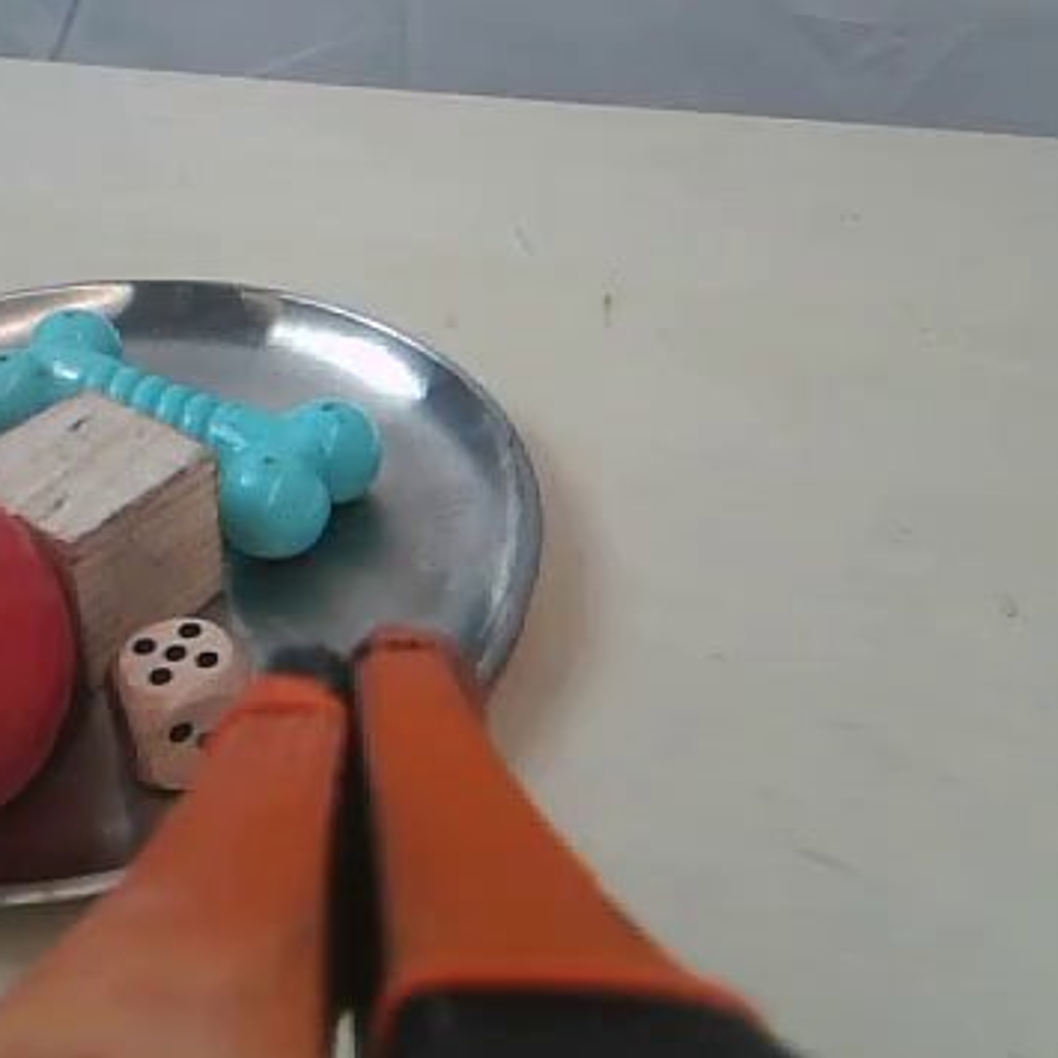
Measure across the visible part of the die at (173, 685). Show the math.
Actual size: about 3.5 cm
Edges: (134, 754), (209, 622)
Size in the image = sqrt((209 - 134)^2 + (754 - 622)^2) = 152 px
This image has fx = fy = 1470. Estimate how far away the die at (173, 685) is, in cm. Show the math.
Distance from the camera = focal length * actual size / size in the image = 1470 * 3.5 / 152 = 33.8 cm
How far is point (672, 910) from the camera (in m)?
0.316
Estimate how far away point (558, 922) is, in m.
0.078
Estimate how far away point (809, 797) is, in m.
0.340
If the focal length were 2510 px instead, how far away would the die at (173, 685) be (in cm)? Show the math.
Distance from the camera = focal length * actual size / size in the image = 2510 * 3.5 / 152 = 57.8 cm
